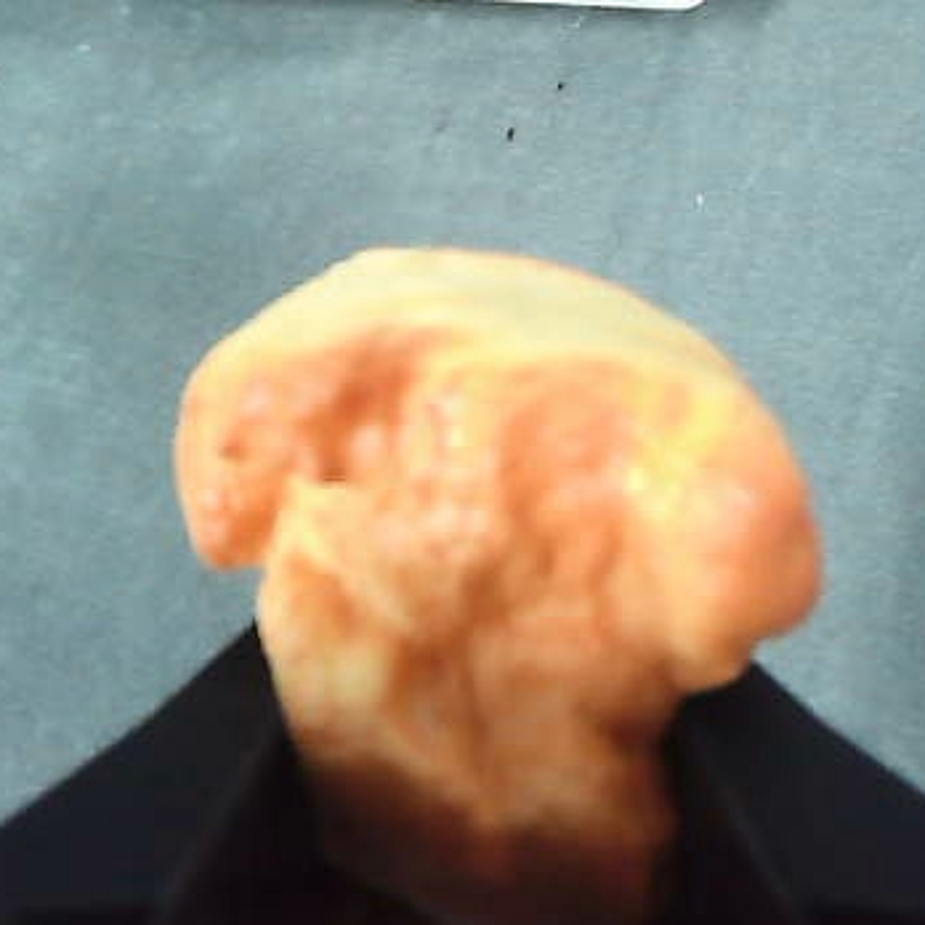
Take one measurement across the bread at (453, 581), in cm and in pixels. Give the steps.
Actual size: about 4.7 cm
Edge pixels: (332, 809), (612, 284)
Size in pixels = sqrt((612 - 332)^2 + (809 - 284)^2) = 595 px
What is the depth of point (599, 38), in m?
0.38
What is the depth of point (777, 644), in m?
0.29
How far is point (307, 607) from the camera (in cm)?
8.2
